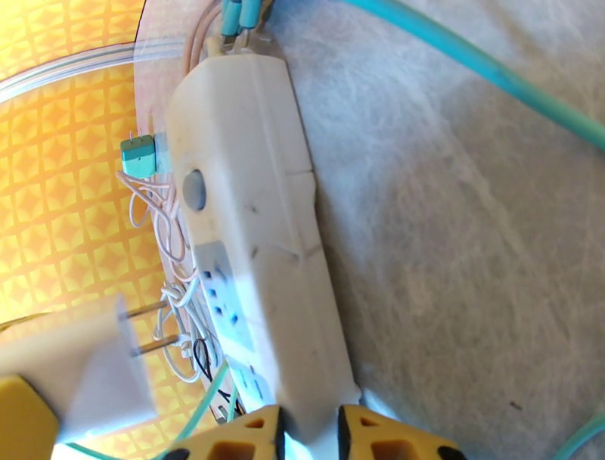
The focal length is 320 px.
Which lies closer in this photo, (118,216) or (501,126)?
(501,126)

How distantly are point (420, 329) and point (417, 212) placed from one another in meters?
0.03

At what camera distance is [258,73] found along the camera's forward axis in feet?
0.26

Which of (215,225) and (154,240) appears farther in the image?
(154,240)

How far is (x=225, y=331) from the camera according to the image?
10.3 cm

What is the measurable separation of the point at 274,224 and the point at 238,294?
0.072ft

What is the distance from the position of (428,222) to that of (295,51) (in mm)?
63

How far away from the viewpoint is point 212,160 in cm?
7.7

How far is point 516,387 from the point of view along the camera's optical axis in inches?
2.05

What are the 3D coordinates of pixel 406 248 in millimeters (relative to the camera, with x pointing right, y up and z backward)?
(21, 0, -71)

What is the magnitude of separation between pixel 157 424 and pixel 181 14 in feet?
2.28

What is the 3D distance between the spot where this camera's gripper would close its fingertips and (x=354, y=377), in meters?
0.02

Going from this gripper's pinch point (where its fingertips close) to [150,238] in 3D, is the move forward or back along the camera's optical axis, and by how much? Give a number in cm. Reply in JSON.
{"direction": "forward", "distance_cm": 43.9}

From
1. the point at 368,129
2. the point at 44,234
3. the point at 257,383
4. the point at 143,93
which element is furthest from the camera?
the point at 44,234

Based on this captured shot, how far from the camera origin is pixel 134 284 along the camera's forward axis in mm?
515

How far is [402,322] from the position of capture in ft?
0.26

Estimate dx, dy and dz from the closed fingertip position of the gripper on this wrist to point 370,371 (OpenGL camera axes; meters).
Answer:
(0.016, 0.009, -0.005)

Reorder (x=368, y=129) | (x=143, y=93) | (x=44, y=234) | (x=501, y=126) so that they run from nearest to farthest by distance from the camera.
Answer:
(x=501, y=126) → (x=368, y=129) → (x=143, y=93) → (x=44, y=234)

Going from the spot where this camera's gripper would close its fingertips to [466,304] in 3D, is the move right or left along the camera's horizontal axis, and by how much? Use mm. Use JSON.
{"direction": "right", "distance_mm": 30}

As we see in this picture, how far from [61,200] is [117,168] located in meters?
0.13

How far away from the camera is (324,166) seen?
3.41 inches

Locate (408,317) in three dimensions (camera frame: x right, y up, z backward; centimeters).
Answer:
(2.4, -1.7, -7.5)

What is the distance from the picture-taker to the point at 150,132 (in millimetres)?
328

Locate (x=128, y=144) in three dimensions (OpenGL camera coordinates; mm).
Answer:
(-204, 115, -295)

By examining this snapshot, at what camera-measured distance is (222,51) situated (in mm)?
93

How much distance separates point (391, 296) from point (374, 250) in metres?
0.01

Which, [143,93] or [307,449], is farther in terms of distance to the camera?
[143,93]
